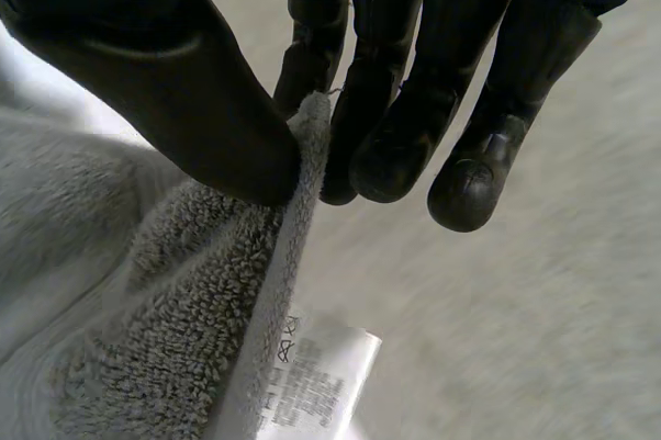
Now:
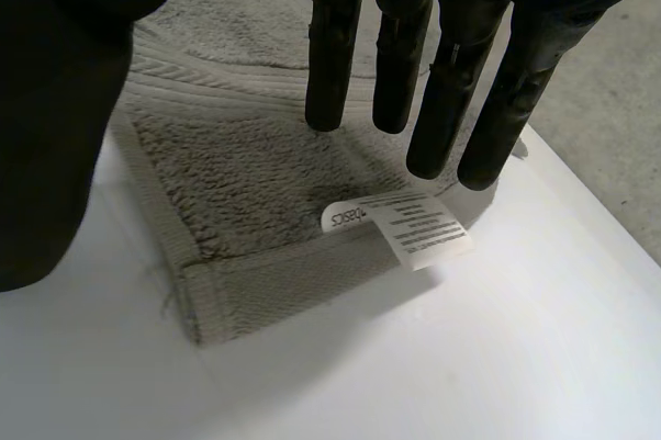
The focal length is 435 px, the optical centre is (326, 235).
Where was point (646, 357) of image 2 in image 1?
out of view
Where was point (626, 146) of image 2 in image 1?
[381, 399]
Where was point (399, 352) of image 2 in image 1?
out of view
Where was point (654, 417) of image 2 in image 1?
out of view
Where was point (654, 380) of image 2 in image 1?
out of view
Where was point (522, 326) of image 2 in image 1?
out of view
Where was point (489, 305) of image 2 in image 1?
out of view
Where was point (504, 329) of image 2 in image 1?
out of view
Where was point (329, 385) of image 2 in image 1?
out of view
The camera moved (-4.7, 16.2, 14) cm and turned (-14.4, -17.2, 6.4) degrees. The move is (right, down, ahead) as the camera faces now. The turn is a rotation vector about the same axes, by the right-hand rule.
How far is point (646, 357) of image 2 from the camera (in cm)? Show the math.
In image 1: out of view, so can't triangulate
Estimated depth ~ 35.1 cm
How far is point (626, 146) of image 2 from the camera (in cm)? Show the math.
In image 1: (381, 399)
Lens distortion: small
With the camera's turn undone = (381, 399) rotated by (14.4, 17.2, -6.4) degrees = (529, 277)
Disparity in y = 277 - 146 = 131 px
Pixels from centre = 277 - 235 = 42 px
Depth = (focal length * move down - pixels from centre * move ahead) / disparity = (435 * 16.2 - 42 * 14) / 131 = (7047 - 588) / 131 = 6459 / 131 = 49.3 cm
